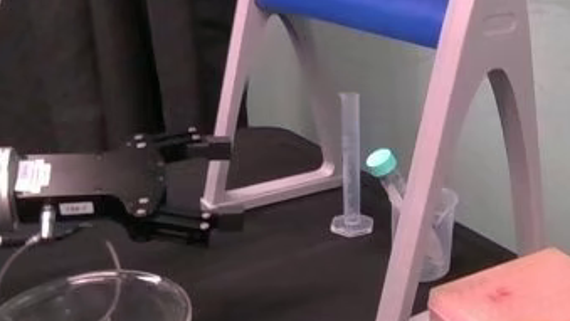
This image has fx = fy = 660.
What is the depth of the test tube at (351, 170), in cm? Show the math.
True size ~ 13.5 cm
Edge pixels: (351, 93), (351, 236)
Apparent size = 236 - 93 = 143 px
Distance = focal length * true size / apparent size = 660 * 13.5 / 143 = 62.3 cm
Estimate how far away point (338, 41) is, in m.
1.247
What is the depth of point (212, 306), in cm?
52.2
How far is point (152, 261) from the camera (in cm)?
59.0
